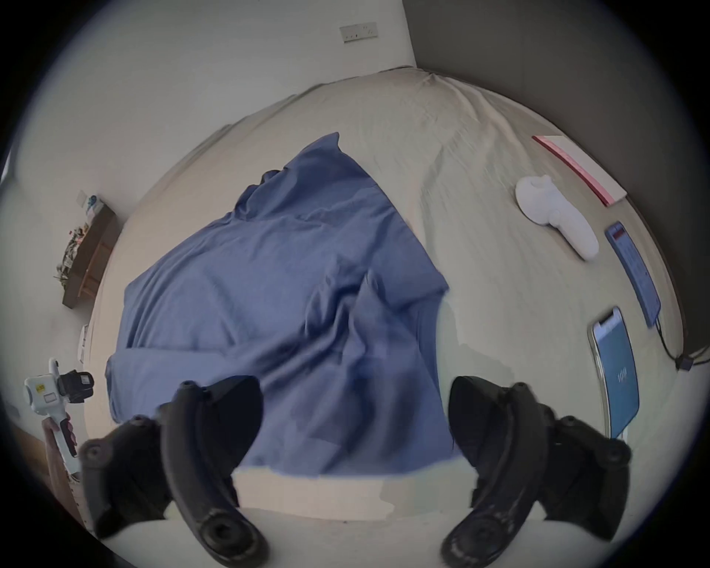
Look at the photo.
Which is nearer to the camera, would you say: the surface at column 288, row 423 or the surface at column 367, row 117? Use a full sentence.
Looking at the surface at column 288, row 423 and the surface at column 367, row 117, the camera sits closer to the surface at column 288, row 423.
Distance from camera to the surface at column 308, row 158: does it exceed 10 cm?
Yes.
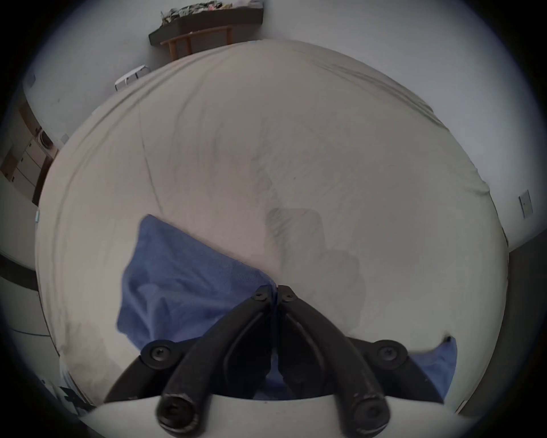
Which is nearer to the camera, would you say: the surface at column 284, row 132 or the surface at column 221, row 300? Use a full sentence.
Looking at the surface at column 284, row 132 and the surface at column 221, row 300, the camera sits closer to the surface at column 221, row 300.
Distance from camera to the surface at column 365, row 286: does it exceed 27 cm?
No.
